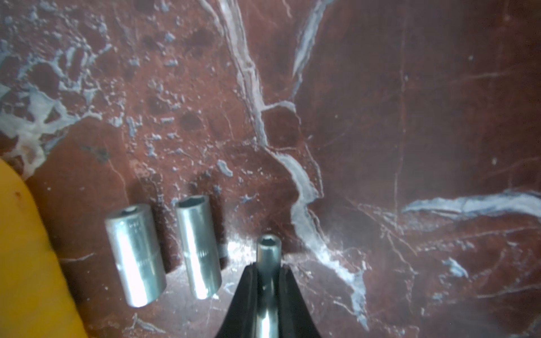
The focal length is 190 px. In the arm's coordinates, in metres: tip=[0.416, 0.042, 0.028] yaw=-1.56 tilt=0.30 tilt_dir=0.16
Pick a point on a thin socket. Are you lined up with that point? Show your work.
Thin socket: pixel (268, 248)
Going straight down, the gripper lands at: (267, 274)
Offset right in the image: about 0.000 m
Offset up in the image: about 0.017 m
Image right, in the arm's axes = (cos(yaw), sin(yaw)) = (cos(-1.56), sin(-1.56)) = (0.011, -1.000)
Image up, in the arm's axes = (-sin(yaw), cos(yaw)) = (1.000, 0.011)
Move = offset right * image right + offset up * image up = 0.000 * (0.011, -1.000) + 0.017 * (1.000, 0.011) = (0.017, 0.000) m
Goal = tip + move = (0.416, 0.042) + (0.017, 0.000) = (0.433, 0.042) m
Distance to move = sqrt(0.017^2 + 0.000^2) = 0.017 m
Lined up (within 0.02 m)? 0.017 < 0.02, so yes
